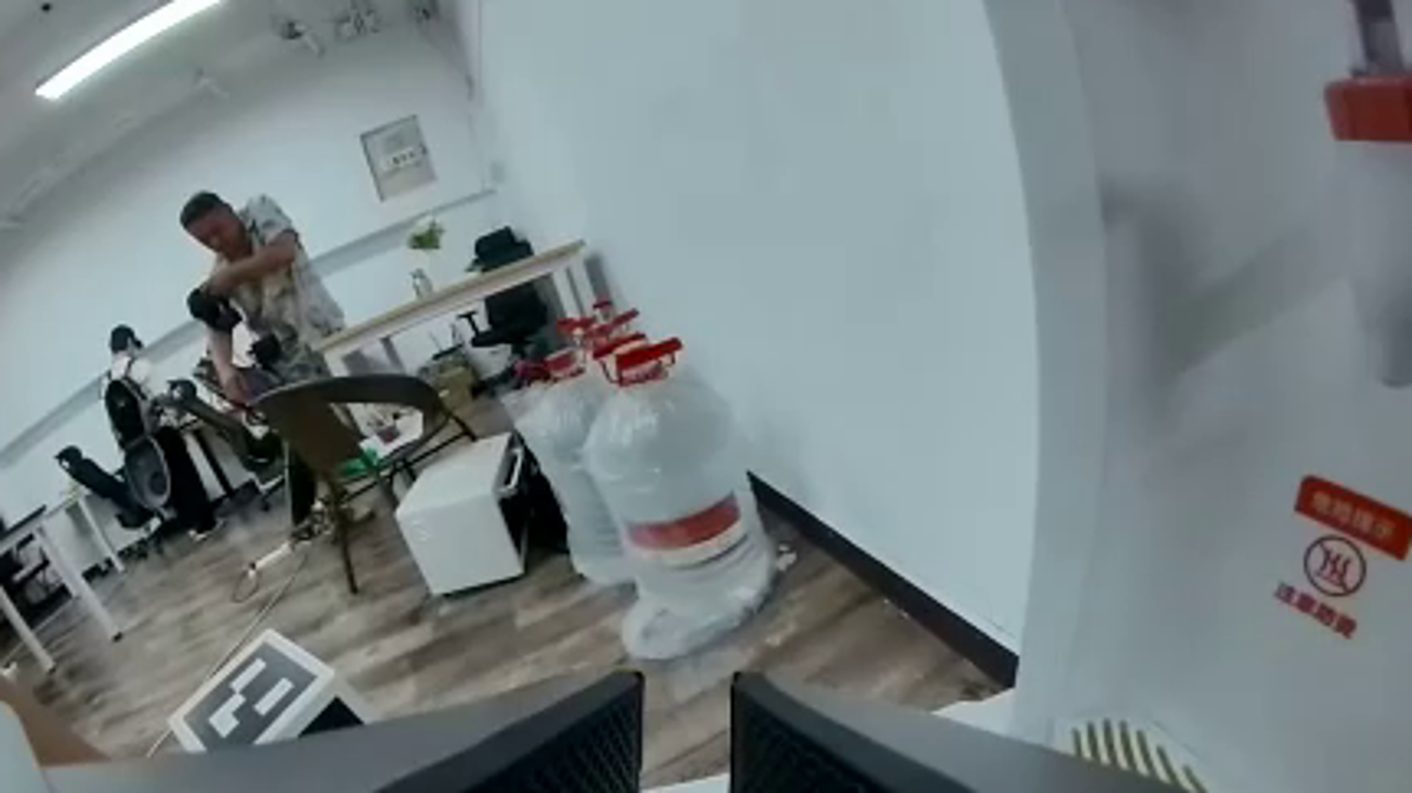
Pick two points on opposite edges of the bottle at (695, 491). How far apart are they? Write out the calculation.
Real span ~ 22.6 cm
Opposite edges: (609, 509), (744, 481)
Apparent span = sqrt((744 - 609)**2 + (509 - 481)**2) = 138 px
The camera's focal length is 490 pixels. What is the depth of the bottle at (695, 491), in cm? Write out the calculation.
Distance = focal length * real span / apparent span = 490 * 22.6 / 138 = 80.2 cm
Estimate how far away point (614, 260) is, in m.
1.52
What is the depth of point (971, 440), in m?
0.52
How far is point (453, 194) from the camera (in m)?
3.36
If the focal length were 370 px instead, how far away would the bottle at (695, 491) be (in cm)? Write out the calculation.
Distance = focal length * real span / apparent span = 370 * 22.6 / 138 = 60.6 cm
